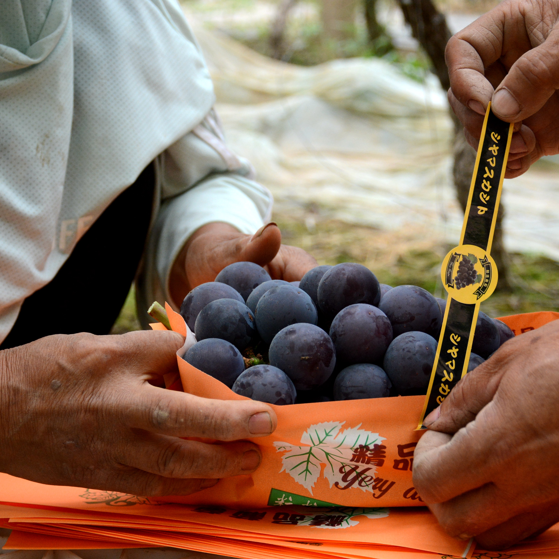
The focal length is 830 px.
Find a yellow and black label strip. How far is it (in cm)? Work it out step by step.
Pixel: (469, 262)
Opposite edges: (420, 425), (490, 104)
Size in pixels = sqrt((490 - 420)^2 + (425 - 104)^2) = 329 px
True size: about 15.7 cm
Distance = focal length * true size / size in pixels = 830 * 15.7 / 329 = 39.6 cm
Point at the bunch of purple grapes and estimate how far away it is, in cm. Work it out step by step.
Pixel: (319, 334)
Opposite edges: (187, 324), (506, 339)
Size in pixels = sqrt((506 - 187)^2 + (339 - 324)^2) = 319 px
True size: about 16.4 cm
Distance = focal length * true size / size in pixels = 830 * 16.4 / 319 = 42.7 cm
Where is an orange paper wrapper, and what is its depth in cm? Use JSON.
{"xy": [330, 446], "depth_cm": 39.5}
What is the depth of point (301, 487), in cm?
40.7
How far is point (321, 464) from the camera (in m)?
0.400
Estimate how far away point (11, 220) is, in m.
0.542
